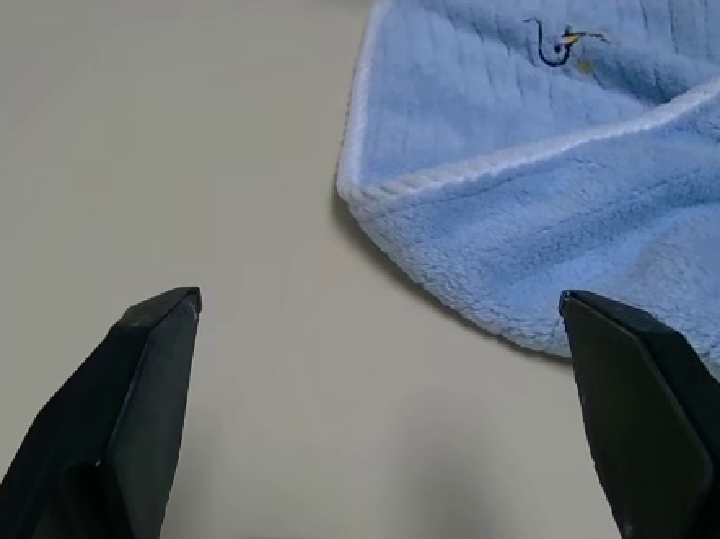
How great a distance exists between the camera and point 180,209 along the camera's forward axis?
10.89 inches

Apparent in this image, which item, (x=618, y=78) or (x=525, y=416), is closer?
(x=525, y=416)

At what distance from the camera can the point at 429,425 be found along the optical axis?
0.21 meters

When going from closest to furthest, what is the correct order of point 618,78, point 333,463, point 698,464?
point 698,464 < point 333,463 < point 618,78

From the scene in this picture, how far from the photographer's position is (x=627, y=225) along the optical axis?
0.803 ft

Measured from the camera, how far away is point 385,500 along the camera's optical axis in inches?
7.67

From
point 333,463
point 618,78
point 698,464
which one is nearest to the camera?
point 698,464

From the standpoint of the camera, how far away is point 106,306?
24.5cm

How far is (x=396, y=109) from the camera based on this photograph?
0.983 ft

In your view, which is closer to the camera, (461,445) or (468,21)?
(461,445)

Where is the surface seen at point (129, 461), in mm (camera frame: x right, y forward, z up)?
(-30, 84, -25)

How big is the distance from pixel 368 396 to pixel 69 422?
143mm

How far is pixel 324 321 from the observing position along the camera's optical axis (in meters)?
0.24

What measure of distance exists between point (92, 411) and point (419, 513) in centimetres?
13.2

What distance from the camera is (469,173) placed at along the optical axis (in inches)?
9.60

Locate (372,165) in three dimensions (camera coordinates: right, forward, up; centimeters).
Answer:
(0.5, 27.4, 4.5)

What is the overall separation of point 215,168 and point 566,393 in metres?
0.18

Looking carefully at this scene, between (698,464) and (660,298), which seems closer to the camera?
(698,464)

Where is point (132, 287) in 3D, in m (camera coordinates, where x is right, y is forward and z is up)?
(-0.090, 0.250, -0.007)

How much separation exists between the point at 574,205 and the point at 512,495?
0.369 feet

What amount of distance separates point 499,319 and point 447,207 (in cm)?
4.6

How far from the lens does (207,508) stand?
0.20 metres
